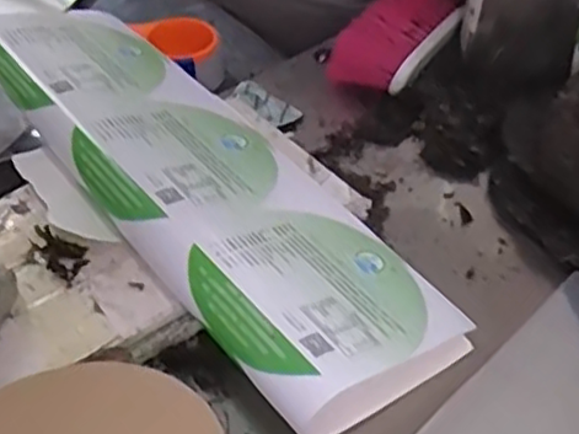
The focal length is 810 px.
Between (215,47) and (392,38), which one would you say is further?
(215,47)

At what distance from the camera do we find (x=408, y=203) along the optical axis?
2.152 feet

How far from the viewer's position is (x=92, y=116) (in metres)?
0.621

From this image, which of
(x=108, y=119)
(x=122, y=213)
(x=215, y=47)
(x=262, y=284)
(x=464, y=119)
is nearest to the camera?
(x=262, y=284)

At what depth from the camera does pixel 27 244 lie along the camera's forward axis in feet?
1.880

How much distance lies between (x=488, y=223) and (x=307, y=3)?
1.534ft

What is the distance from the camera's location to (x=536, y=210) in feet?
2.051

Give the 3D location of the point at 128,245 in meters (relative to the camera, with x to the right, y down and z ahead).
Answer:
(-0.113, 0.020, 0.565)

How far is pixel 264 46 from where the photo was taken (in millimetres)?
1047

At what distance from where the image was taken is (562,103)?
25.46 inches

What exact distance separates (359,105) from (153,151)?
221 mm

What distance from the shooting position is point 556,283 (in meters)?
0.591

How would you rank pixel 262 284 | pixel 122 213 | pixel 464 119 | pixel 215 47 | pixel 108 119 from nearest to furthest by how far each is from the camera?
pixel 262 284, pixel 122 213, pixel 108 119, pixel 464 119, pixel 215 47

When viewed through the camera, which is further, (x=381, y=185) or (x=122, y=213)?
(x=381, y=185)

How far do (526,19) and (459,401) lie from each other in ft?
1.226

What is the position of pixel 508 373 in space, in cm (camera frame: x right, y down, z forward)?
(13.9, 10.0, 51.9)

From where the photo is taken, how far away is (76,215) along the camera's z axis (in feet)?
1.931

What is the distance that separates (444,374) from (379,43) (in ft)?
1.160

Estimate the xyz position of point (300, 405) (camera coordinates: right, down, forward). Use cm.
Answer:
(0.6, 10.6, 45.6)

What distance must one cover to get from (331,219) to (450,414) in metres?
0.168

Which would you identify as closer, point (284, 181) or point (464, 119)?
point (284, 181)

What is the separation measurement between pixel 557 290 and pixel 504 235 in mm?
63

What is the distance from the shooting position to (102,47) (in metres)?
0.724
